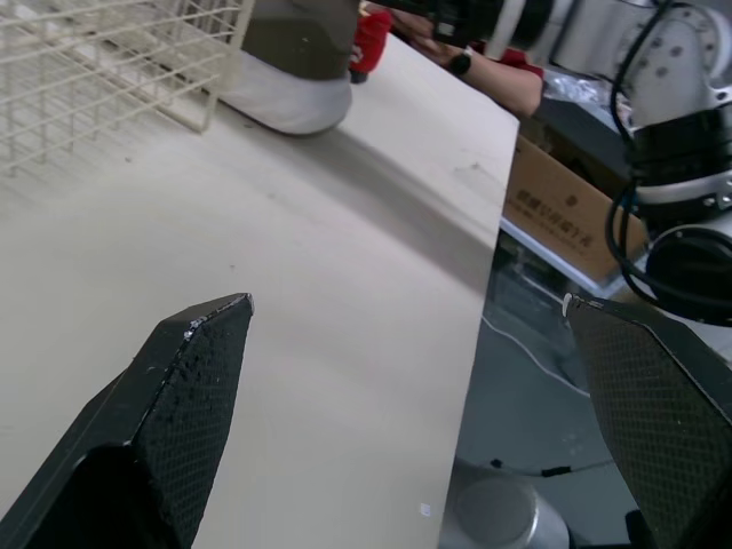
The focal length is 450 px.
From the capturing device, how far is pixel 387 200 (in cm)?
31.2

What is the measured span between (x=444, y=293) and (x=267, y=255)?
0.367ft

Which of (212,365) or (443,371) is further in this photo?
(443,371)

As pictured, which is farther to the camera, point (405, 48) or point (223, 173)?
point (405, 48)

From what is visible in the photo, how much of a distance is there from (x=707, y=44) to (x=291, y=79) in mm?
245

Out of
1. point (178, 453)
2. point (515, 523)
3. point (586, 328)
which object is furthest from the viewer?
point (515, 523)

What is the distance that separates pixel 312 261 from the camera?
23.4 centimetres

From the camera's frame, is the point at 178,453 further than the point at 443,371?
No

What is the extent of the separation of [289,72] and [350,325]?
0.547 feet

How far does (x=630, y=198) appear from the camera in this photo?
317mm

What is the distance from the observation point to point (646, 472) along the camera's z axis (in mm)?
72

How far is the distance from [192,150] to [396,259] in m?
0.130

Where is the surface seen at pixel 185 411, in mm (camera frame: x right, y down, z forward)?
(-28, 21, 68)

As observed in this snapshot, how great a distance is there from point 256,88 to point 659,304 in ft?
0.967

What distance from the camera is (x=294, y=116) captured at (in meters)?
0.295

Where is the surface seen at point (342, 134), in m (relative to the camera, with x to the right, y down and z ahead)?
(-0.021, -0.106, 0.343)

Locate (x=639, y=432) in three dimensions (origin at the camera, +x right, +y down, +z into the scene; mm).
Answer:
(44, 26, 74)

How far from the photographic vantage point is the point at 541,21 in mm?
274

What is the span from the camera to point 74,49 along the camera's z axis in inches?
9.16

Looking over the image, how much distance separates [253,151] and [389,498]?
0.204 metres

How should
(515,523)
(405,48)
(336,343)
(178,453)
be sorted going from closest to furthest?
(178,453)
(336,343)
(515,523)
(405,48)

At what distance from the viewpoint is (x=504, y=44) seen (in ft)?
0.923

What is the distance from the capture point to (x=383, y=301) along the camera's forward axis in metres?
0.241
